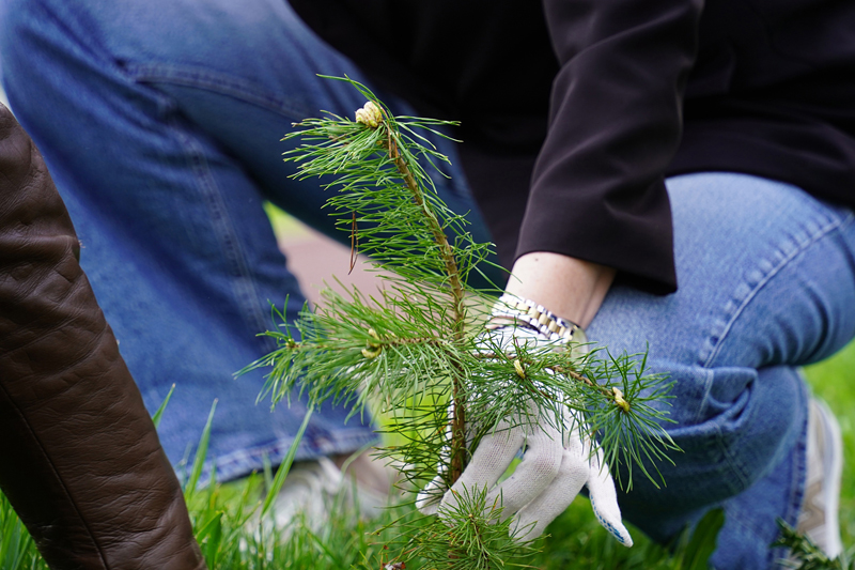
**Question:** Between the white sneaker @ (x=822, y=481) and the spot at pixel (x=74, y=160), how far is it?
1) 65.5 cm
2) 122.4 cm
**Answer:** 1)

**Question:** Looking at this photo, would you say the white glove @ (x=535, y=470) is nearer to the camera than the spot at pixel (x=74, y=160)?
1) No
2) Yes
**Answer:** 2)

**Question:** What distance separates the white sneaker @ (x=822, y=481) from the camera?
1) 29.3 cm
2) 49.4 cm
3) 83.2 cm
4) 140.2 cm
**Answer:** 3)

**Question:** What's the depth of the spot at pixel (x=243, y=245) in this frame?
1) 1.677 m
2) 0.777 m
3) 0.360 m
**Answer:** 2)

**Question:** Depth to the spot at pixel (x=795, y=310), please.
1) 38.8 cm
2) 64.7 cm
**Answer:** 2)

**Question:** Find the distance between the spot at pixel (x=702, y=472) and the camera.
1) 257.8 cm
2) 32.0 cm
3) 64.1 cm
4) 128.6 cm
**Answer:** 3)

